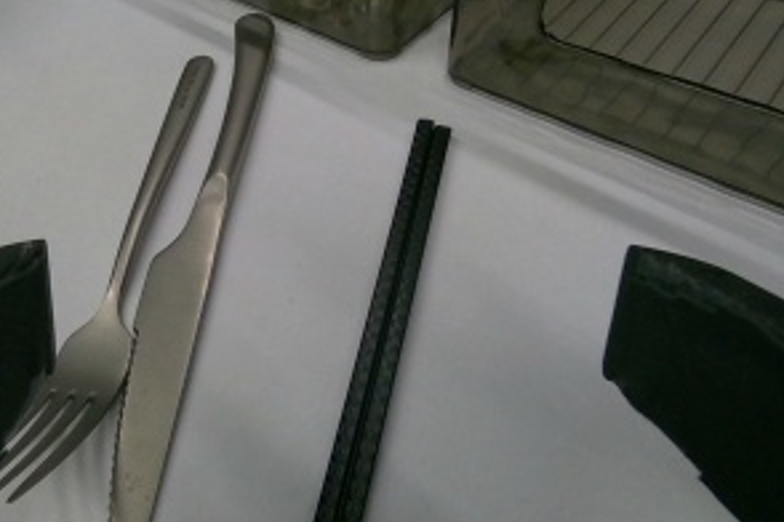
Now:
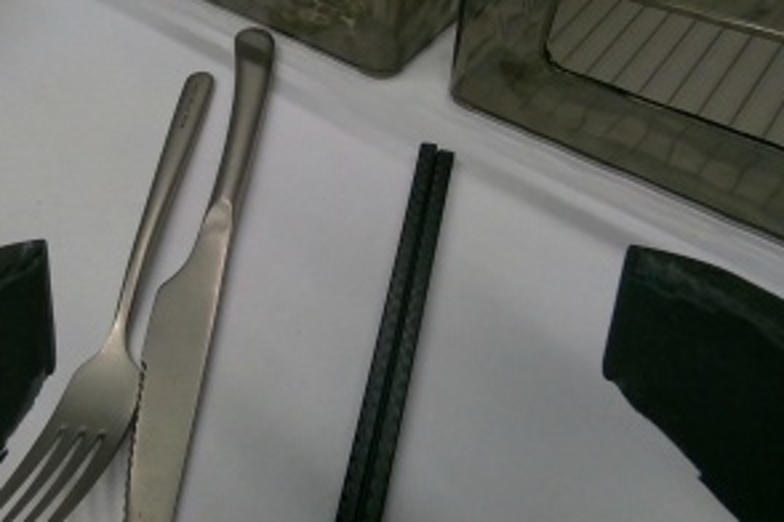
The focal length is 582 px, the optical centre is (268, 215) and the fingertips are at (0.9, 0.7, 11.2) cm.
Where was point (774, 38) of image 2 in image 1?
out of view
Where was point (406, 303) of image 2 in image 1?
[400, 272]
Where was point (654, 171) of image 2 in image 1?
[654, 144]
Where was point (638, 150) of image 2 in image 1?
[638, 123]
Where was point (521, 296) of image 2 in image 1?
[516, 266]
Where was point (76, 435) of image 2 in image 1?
[66, 397]
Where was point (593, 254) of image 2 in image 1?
[591, 225]
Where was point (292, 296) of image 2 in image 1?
[285, 266]
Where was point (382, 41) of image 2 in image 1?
[381, 23]
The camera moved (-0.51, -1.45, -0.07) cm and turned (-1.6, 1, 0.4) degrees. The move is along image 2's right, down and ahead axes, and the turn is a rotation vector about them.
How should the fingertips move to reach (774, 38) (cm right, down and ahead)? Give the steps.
Match in image 1: out of view, so can't triangulate
Depth ≈ 14.1 cm
Right of the camera = (x - centre x) · depth / focal length = (774 - 268) · 14.1 / 582 = 12.3 cm
Down from the camera = (y - centre y) · depth / focal length = (38 - 215) · 14.1 / 582 = -4.3 cm
From the fingertips = (right, down, depth) - fingertips = (12.3, -4.3, 14.1) - (0.9, 0.7, 11.2) = (11.4, -5.0, 2.9) cm
Would closing now pinch that exact spot? no
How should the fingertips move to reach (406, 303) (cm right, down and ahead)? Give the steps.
Match in image 1: (400, 272)
Lens distortion: small
With the camera's turn undone = (400, 272) rotated by (1.6, -1, -0.4) degrees = (389, 255)
Parallax in y = 255 - 303 = -48 px
Pixels from centre = 255 - 215 = 40 px
Depth = (focal length · move down - pixels from centre · move ahead) / parallax = (582 · (-1.45) - 40 · (-0.07)) / (-48) = (-843.9 - (-2.8)) / (-48) = -841.1 / (-48) = 17.5 cm
Right of the camera = (x - centre x) · depth / focal length = (406 - 268) · 17.5 / 582 = 4.1 cm
Down from the camera = (y - centre y) · depth / focal length = (303 - 215) · 17.5 / 582 = 2.6 cm
From the fingertips = (right, down, depth) - fingertips = (4.1, 2.6, 17.5) - (0.9, 0.7, 11.2) = (3.2, 1.9, 6.3) cm
Would closing now pinch that exact spot? no
